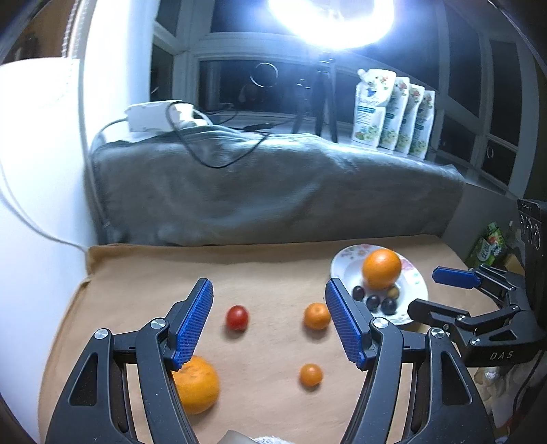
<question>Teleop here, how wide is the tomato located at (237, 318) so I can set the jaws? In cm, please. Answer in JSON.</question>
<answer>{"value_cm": 2.9}</answer>
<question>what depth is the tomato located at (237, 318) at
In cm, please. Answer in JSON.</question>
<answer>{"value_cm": 23.9}</answer>
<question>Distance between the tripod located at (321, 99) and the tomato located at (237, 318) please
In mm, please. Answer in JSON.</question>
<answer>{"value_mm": 420}</answer>
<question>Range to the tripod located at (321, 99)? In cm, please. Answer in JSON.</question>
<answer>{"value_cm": 36.4}</answer>
